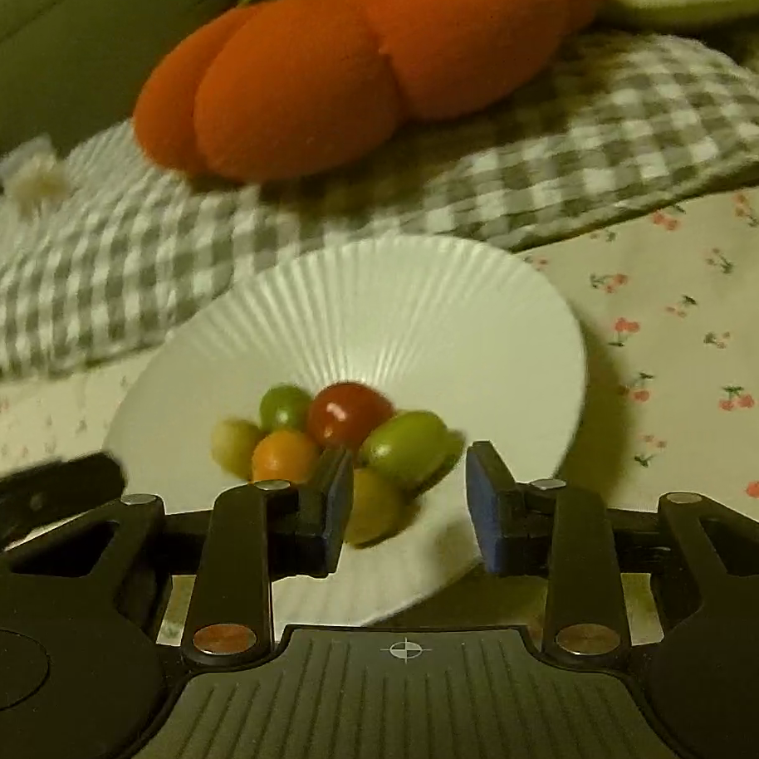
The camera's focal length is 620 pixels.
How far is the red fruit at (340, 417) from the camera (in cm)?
24.2
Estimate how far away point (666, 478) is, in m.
0.20
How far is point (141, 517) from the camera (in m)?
0.08
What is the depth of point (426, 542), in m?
0.19
